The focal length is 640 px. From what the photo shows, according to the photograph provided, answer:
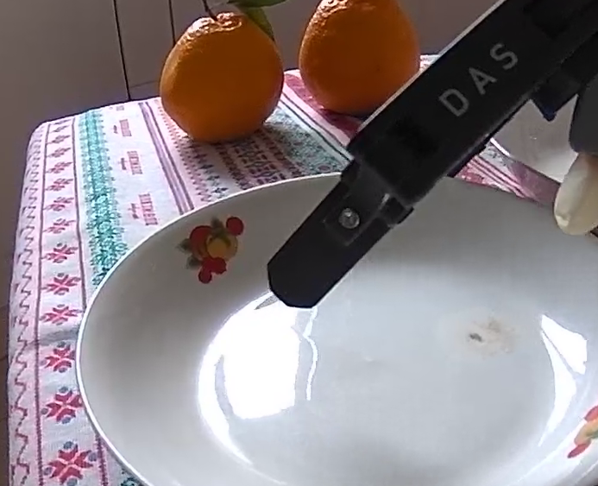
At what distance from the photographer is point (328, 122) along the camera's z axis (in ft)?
1.39

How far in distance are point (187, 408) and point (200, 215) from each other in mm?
87

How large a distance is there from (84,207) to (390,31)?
217mm

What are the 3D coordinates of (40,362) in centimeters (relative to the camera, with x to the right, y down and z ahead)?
(-10.0, 4.3, 22.9)

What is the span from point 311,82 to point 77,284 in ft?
0.71

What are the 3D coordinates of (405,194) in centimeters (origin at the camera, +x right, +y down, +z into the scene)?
(2.5, -1.2, 15.1)

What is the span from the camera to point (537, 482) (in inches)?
5.68

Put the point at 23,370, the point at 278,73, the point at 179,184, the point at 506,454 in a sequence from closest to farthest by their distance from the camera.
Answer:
the point at 506,454 → the point at 23,370 → the point at 179,184 → the point at 278,73

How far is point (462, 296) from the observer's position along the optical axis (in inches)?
9.37

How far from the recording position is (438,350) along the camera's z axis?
21.3 cm

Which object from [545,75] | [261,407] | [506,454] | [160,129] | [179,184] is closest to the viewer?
[545,75]

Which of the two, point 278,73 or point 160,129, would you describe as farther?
point 160,129

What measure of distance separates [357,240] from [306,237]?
1.5cm

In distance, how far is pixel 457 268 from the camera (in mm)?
247

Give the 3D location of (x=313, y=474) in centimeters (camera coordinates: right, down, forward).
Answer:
(0.3, 6.3, 16.8)

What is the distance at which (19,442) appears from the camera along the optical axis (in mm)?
196

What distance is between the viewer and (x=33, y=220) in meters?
0.34

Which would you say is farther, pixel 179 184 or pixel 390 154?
pixel 179 184

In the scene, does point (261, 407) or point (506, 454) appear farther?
point (261, 407)

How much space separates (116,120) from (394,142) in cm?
35.8

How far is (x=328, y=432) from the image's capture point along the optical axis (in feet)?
0.60

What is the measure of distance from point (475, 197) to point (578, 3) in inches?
4.74

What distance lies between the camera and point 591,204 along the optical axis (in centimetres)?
18.9
